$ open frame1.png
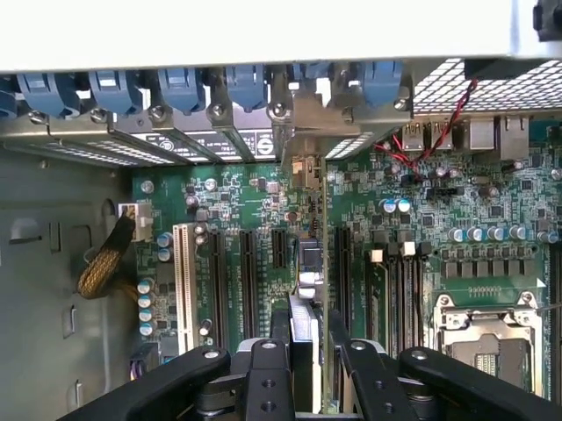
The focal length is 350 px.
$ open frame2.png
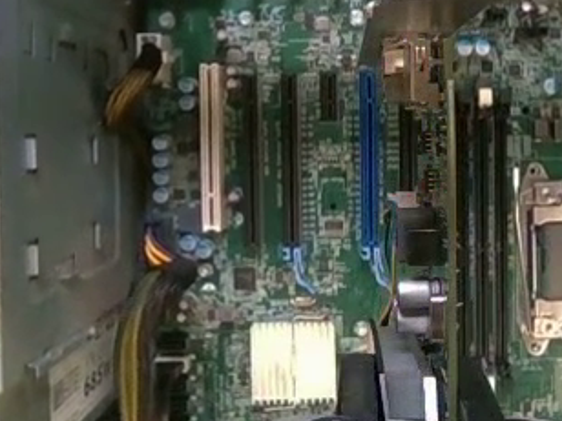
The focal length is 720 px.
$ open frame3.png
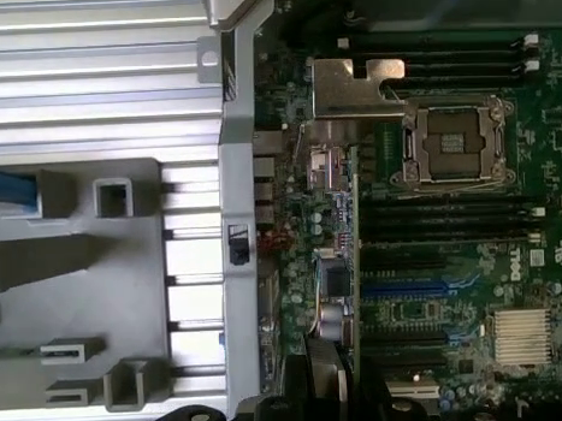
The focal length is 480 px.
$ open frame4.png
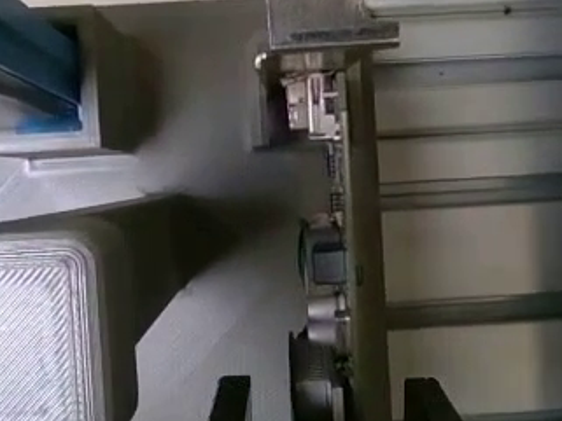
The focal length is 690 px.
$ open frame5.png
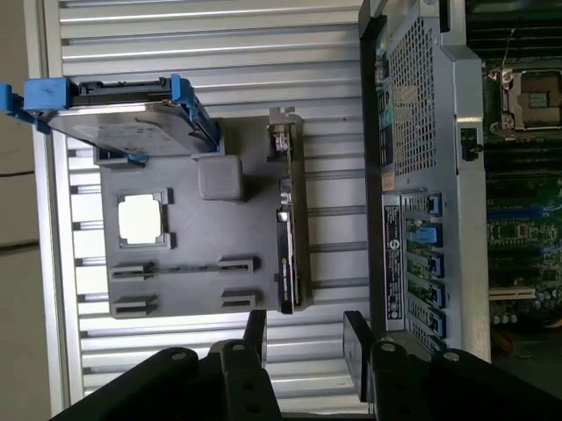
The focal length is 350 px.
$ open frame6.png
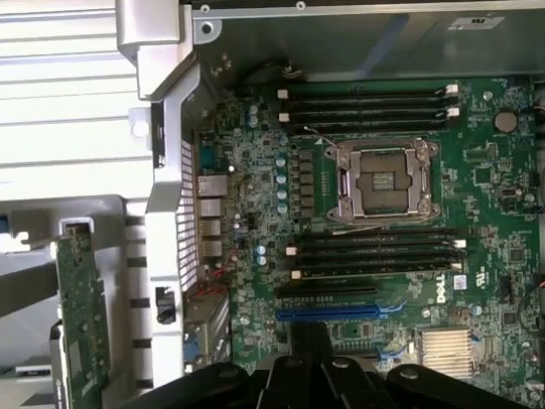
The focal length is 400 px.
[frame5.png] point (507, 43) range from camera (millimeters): 351
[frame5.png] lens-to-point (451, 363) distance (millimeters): 104
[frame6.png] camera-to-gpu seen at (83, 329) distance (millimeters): 320
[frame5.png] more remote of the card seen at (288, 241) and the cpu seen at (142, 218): cpu
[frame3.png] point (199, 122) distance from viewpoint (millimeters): 405
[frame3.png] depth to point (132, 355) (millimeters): 401
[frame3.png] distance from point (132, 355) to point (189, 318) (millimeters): 57
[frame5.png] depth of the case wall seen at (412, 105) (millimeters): 267
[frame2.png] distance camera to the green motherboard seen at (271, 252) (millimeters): 385
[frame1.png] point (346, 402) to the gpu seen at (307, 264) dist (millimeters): 67
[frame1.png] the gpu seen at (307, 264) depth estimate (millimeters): 163
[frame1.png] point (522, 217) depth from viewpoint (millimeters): 226
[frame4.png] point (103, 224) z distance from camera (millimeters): 91
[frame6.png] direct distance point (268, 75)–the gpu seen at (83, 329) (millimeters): 257
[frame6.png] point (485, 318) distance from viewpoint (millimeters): 356
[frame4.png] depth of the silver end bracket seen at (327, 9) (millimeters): 101
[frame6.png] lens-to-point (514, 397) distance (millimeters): 356
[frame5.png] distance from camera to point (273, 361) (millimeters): 379
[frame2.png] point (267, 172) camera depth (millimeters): 380
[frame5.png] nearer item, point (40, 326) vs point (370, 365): point (370, 365)
